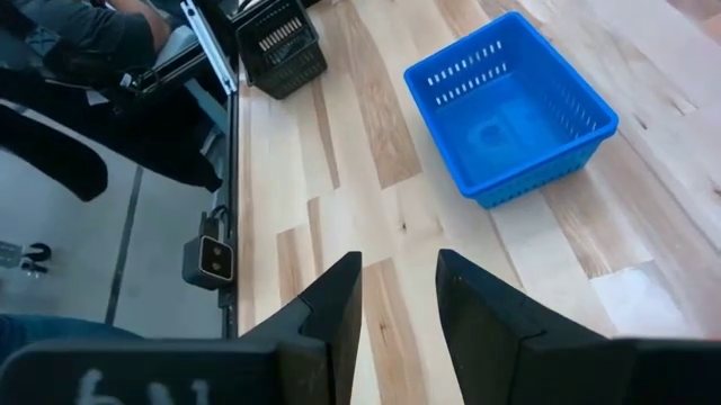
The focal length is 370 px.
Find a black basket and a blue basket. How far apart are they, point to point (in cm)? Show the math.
Black basket: at (266, 57), depth ~ 60.4 cm
Blue basket: at (519, 119), depth ~ 34.4 cm
Offset across the image ~ 35.1 cm
Depth offset = 60.4 - 34.4 = 26.0 cm
Distance = sqrt(offset across the image**2 + depth offset**2) = sqrt(35.1**2 + 26.0**2) = 43.7 cm
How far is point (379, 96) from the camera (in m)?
0.447
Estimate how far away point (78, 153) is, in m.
1.123
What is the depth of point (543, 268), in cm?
28.1
